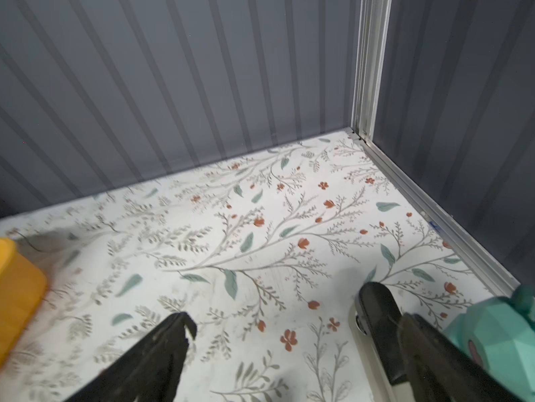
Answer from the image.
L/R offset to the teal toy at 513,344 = right: 12 centimetres
